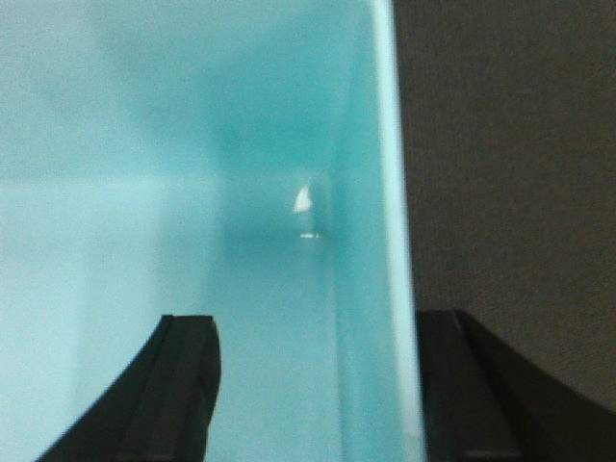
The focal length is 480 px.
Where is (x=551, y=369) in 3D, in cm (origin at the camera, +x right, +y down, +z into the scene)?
(10.8, 6.7, 21.1)

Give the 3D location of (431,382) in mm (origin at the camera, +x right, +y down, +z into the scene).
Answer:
(22, 29, 82)

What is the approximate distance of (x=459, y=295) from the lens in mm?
219

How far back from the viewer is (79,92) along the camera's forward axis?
0.178 metres

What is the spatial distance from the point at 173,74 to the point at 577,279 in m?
0.195

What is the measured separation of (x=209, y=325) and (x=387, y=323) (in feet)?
0.121

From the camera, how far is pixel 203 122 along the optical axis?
0.193m

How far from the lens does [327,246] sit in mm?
210

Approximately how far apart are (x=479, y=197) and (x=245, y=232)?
11.3cm

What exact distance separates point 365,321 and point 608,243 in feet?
0.503

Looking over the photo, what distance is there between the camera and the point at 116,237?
0.211 meters

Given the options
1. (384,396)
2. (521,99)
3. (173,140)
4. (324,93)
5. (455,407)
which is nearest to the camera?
(455,407)

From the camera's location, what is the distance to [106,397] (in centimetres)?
8.1

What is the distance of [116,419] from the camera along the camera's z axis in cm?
7.6

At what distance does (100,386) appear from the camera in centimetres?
19.7

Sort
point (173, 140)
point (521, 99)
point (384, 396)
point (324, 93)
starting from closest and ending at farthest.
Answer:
point (384, 396) → point (324, 93) → point (173, 140) → point (521, 99)

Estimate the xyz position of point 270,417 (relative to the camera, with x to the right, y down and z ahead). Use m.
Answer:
(-0.014, 0.083, 0.197)

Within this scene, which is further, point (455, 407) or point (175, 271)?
point (175, 271)

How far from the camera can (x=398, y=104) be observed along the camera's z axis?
9.69 inches

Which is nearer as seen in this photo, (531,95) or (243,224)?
(243,224)

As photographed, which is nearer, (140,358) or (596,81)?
(140,358)

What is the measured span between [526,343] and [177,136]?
176 millimetres

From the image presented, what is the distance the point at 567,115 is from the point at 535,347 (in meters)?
0.117
